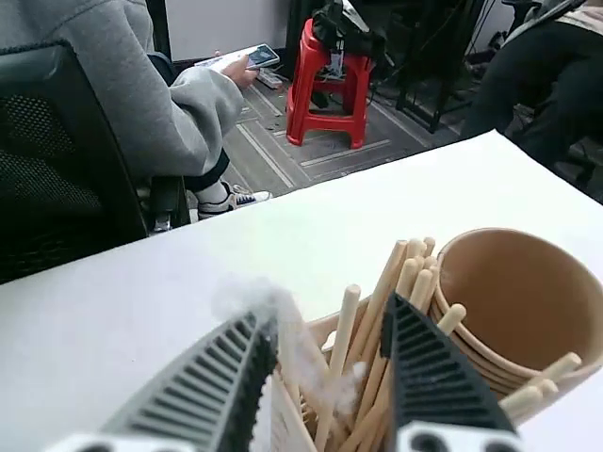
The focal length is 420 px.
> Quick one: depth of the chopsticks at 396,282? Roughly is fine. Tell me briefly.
Somewhere near 19 centimeters.
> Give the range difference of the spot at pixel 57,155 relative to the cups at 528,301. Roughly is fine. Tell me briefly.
Close to 18 centimeters.
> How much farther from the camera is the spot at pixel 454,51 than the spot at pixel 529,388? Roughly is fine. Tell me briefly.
182 centimeters, approximately.
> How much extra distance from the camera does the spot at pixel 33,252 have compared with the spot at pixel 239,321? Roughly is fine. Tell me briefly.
My estimate is 39 centimeters.
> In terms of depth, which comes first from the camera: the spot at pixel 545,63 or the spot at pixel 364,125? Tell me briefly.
The nearer one is the spot at pixel 545,63.
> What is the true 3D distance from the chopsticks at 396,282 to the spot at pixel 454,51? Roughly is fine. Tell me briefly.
My estimate is 206 centimeters.
